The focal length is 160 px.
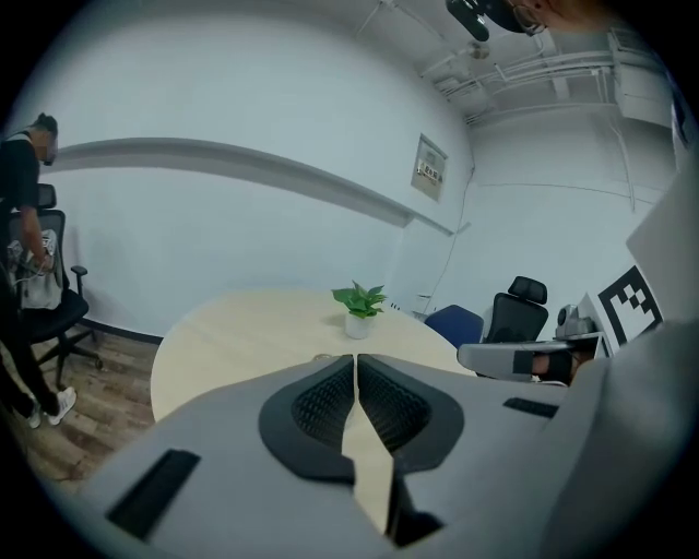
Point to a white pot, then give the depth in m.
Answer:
(357, 324), 0.515 m

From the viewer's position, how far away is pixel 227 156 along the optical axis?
76.0cm

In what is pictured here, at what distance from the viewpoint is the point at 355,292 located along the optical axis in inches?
21.17

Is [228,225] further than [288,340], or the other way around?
[228,225]

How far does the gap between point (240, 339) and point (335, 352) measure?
0.266 m

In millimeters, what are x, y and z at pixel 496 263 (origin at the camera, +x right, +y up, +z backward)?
(1416, 130, -1296)

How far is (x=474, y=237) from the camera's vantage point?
4.905 ft

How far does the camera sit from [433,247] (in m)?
1.605

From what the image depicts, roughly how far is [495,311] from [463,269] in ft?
1.866

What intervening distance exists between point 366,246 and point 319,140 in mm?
869

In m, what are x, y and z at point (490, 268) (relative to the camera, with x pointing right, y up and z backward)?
(1.378, 0.089, -1.336)

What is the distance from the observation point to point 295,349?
0.412m

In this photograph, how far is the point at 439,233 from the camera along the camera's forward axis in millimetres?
1600

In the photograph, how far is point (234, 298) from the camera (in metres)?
0.581

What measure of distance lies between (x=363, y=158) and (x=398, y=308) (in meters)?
1.379

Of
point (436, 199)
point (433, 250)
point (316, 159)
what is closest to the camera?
point (316, 159)

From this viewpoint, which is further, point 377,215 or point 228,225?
point 377,215

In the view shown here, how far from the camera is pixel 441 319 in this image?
105.8 centimetres
